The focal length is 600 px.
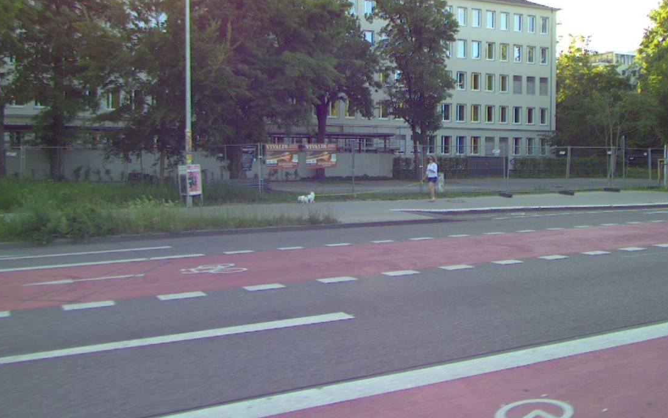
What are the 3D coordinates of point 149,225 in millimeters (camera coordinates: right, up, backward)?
(-4058, -335, -13096)

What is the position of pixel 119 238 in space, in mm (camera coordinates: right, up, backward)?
(-4244, -553, -11785)

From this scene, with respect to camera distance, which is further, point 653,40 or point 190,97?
point 653,40

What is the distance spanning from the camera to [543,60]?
66.1 metres

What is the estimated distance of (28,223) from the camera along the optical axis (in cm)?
1180

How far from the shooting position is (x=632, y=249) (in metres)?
10.0

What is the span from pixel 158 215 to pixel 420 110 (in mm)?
34555

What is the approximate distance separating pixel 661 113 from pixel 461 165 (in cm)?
2235

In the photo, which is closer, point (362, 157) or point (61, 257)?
point (61, 257)

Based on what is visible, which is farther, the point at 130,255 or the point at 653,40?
the point at 653,40

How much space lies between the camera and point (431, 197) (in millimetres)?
21670

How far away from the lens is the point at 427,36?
43.8 meters

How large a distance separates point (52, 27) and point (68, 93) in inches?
195

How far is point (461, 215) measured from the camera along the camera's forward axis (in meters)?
17.4

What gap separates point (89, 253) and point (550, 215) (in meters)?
12.2

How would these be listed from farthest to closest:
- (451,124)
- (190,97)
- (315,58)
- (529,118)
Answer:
1. (529,118)
2. (451,124)
3. (315,58)
4. (190,97)

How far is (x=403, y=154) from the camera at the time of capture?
48820 millimetres

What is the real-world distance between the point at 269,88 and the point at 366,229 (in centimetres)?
1399

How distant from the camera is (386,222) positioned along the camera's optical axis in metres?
15.0

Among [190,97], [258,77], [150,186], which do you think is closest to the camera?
[150,186]

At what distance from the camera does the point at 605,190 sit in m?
26.3

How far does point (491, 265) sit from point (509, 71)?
60264 mm

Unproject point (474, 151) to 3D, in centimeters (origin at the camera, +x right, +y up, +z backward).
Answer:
(1213, 480, -5227)
